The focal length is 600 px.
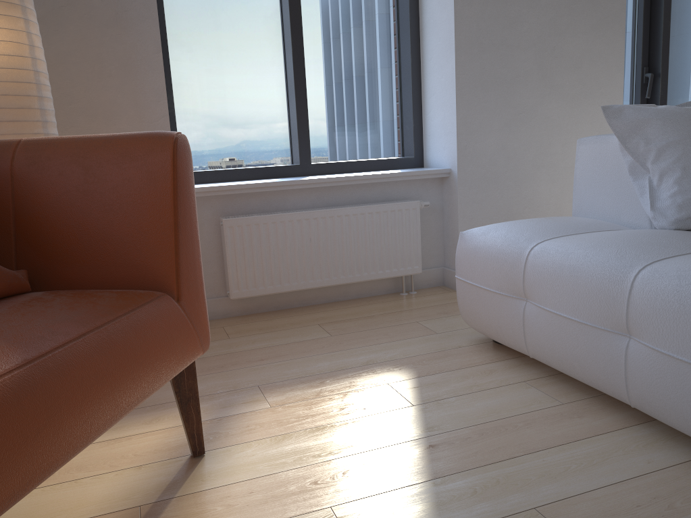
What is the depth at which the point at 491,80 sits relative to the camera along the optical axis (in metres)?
2.85

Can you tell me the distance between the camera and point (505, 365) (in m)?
1.97

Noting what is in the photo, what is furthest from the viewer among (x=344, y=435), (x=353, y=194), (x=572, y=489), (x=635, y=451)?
(x=353, y=194)

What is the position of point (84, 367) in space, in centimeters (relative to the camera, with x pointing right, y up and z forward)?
(-44, -18, 100)

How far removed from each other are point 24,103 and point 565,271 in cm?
162

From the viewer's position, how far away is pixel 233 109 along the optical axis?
291 centimetres

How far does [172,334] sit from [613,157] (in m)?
1.66

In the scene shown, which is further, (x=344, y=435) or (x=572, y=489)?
(x=344, y=435)

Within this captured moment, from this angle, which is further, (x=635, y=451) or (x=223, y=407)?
(x=223, y=407)

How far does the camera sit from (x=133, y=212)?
1.33 meters

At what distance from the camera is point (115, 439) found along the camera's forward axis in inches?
63.2

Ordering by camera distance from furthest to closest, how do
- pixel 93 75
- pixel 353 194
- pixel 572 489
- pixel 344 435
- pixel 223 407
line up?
pixel 353 194
pixel 93 75
pixel 223 407
pixel 344 435
pixel 572 489

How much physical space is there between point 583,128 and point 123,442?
8.57 ft

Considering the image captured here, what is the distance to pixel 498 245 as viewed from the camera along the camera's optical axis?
199cm

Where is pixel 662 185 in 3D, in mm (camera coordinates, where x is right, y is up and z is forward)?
(1012, 235, 1914)

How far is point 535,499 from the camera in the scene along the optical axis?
4.07 ft

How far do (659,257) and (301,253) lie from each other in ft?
5.10

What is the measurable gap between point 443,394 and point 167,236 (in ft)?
3.07

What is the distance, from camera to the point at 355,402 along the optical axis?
5.75 ft

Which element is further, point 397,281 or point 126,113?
point 397,281

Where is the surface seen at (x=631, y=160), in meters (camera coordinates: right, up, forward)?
(0.96, 0.33, 2.01)

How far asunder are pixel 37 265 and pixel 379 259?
1.70m

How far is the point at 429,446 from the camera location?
148 centimetres
